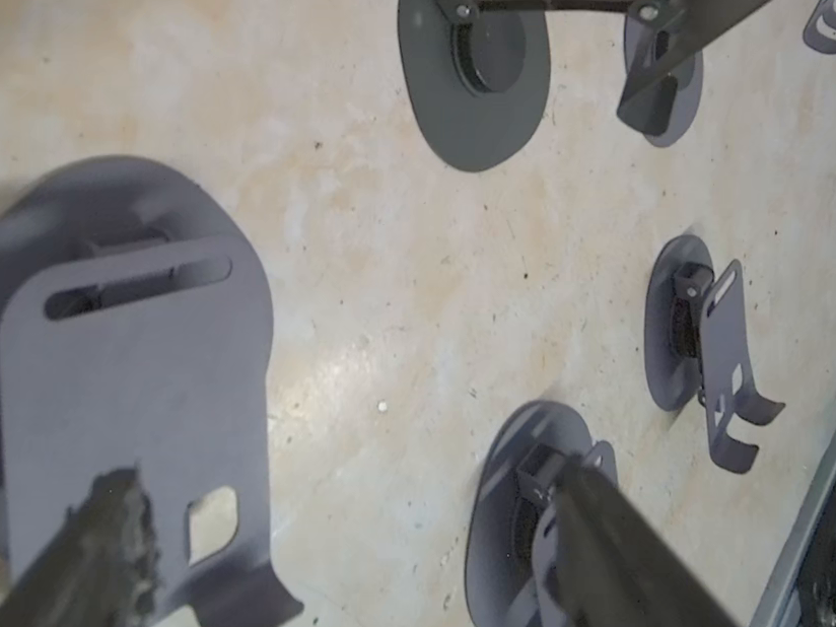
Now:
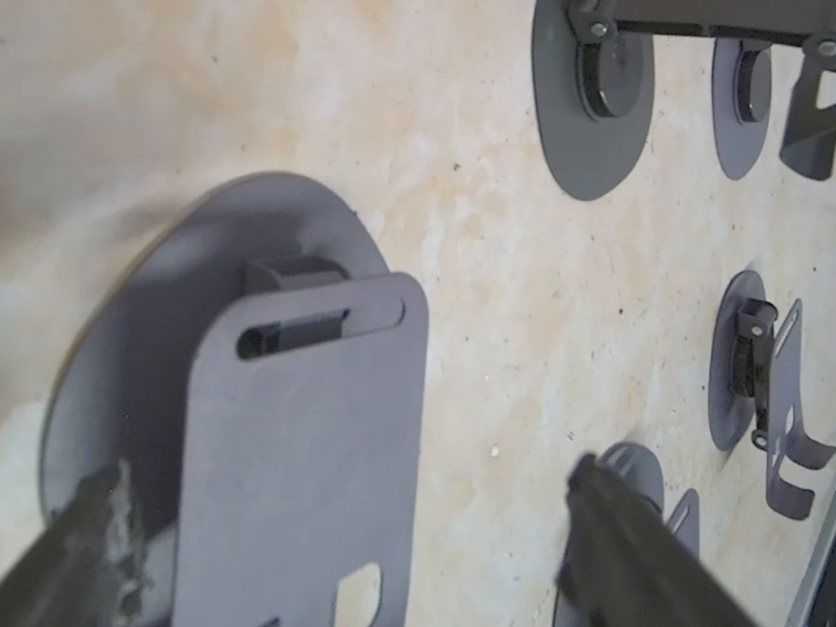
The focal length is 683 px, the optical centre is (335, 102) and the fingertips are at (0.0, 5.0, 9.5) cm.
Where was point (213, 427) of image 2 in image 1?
[28, 376]
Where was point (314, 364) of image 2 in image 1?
[131, 318]
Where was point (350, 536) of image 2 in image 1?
[195, 464]
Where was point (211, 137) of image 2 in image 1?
[46, 128]
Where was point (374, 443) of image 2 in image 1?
[210, 388]
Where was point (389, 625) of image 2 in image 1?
[251, 540]
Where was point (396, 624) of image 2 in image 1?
[259, 540]
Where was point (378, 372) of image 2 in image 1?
[204, 322]
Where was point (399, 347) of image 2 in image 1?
[226, 300]
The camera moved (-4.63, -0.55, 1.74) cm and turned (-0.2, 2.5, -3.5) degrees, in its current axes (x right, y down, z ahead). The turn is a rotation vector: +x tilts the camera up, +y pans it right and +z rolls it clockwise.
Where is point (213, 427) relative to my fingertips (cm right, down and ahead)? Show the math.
In image 1: (28, 376)
Lens distortion: small
Corrected for the turn = (28, 376) rotated by (0.2, -2.5, 3.5) degrees = (-25, 359)
Disparity in x = -25 − 213 = -238 px
Pixels from centre = -25 − 335 = -360 px
Depth = (focal length × move right − pixels from centre × move ahead) / disparity = (683 × (-4.63) − (-360) × 1.74) / (-238) = (-3162.29 − (-626.4)) / (-238) = -2535.89 / (-238) = 10.7 cm
Right of the camera ≈ -1.9 cm
Down from the camera ≈ 4.7 cm
From the fingertips = (right, down, depth) − fingertips = (-1.9, 4.7, 10.7) − (0.0, 5.0, 9.5) = (-1.9, -0.3, 1.2) cm
Between the fingers? maybe
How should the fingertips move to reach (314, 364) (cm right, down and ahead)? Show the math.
In image 1: (131, 318)
Lens distortion: small
Corrected for the turn = (131, 318) rotated by (0.2, -2.5, 3.5) degrees = (85, 305)
Disparity in x = 85 − 314 = -229 px
Pixels from centre = 85 − 335 = -250 px
Depth = (focal length × move right − pixels from centre × move ahead) / disparity = (683 × (-4.63) − (-250) × 1.74) / (-229) = (-3162.29 − (-435)) / (-229) = -2727.29 / (-229) = 11.9 cm
Right of the camera ≈ -0.4 cm
Down from the camera ≈ 4.3 cm
From the fingertips = (right, down, depth) − fingertips = (-0.4, 4.3, 11.9) − (0.0, 5.0, 9.5) = (-0.4, -0.7, 2.4) cm
Between the fingers? no
